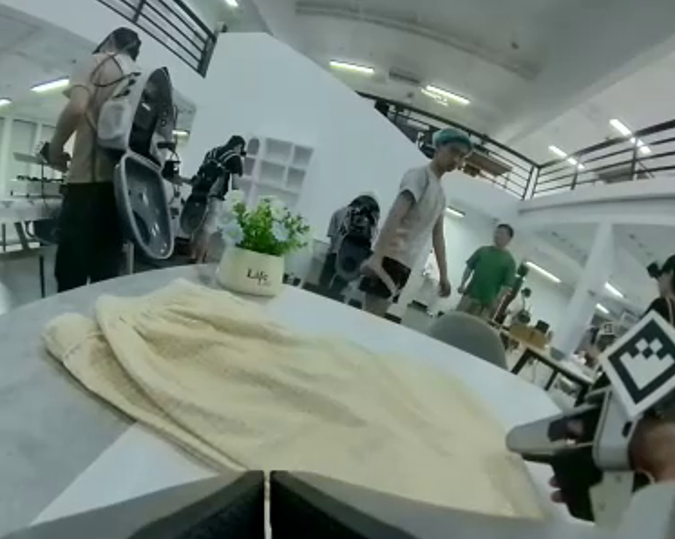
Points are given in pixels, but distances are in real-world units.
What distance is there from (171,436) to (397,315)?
4.085m

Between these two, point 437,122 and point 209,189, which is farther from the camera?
point 437,122

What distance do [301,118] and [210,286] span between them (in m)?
4.003

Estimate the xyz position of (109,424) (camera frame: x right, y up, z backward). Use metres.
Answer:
(-0.145, -0.096, -0.117)

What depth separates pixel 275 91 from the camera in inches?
149.19

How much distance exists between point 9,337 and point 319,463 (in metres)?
0.300

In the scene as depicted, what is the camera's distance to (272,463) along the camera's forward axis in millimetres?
143

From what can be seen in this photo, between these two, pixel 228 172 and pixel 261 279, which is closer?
pixel 261 279

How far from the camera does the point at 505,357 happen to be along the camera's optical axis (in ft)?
2.971

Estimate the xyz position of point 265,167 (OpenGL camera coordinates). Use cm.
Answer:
(-96.3, 148.4, -381.6)

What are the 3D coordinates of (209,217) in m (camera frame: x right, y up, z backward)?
(-1.420, 0.641, -2.925)

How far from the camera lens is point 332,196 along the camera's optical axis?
12.822ft

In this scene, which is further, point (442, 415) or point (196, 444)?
point (442, 415)

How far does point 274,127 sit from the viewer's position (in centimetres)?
381.9

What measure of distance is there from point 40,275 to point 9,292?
0.367 m

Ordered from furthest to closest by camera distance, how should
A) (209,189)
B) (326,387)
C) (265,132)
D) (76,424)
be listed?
(265,132)
(209,189)
(326,387)
(76,424)

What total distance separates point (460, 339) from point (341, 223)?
7.140 ft

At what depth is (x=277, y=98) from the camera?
3792 mm

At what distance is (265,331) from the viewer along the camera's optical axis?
28.0 cm

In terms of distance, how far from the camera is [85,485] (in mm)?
73

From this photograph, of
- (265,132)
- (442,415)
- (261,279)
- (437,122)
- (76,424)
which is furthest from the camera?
(437,122)

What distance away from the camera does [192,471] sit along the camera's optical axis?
11.7cm

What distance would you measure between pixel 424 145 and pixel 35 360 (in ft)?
20.601
